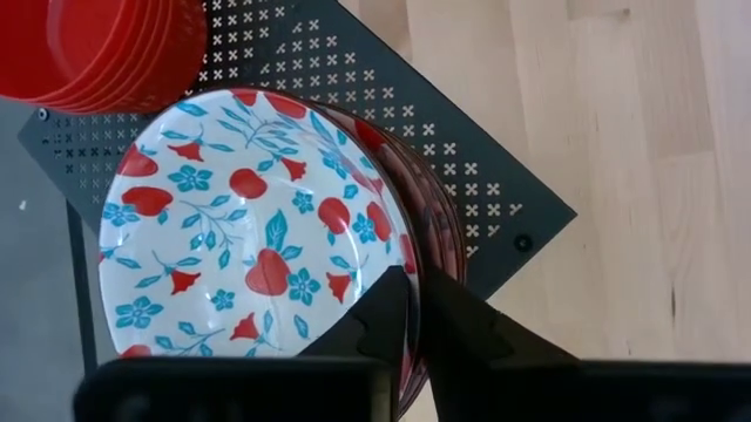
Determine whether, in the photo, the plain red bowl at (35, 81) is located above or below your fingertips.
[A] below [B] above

B

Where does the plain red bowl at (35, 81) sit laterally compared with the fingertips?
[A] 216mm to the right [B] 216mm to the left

B

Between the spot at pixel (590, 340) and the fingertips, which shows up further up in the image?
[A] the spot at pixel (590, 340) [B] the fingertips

B

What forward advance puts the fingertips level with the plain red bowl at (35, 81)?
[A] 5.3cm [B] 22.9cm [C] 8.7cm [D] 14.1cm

D

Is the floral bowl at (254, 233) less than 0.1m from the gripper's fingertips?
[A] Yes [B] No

A

